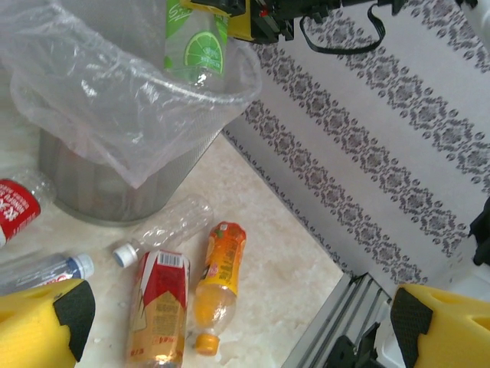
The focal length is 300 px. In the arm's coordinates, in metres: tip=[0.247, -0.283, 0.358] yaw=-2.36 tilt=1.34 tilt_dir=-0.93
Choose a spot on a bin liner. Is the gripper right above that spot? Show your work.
Bin liner: pixel (100, 107)
Going straight down, the gripper lands: below the image
Gap right in the image ≈ -0.088 m
Gap up in the image ≈ 0.186 m
Image right, in the arm's axes = (cos(yaw), sin(yaw)) = (cos(-2.36), sin(-2.36)) = (-0.710, -0.704)
Image up, in the arm's axes = (-sin(yaw), cos(yaw)) = (0.704, -0.710)
Move = gap right × image right + gap up × image up = -0.088 × (-0.710, -0.704) + 0.186 × (0.704, -0.710) = (0.193, -0.070) m
New position = tip + move = (0.247, -0.283) + (0.193, -0.070) = (0.440, -0.353) m
Distance to move = √(0.193² + (-0.070)²) = 0.205 m
Lined up (within 0.02 m)? 0.205 ≥ 0.02, so no
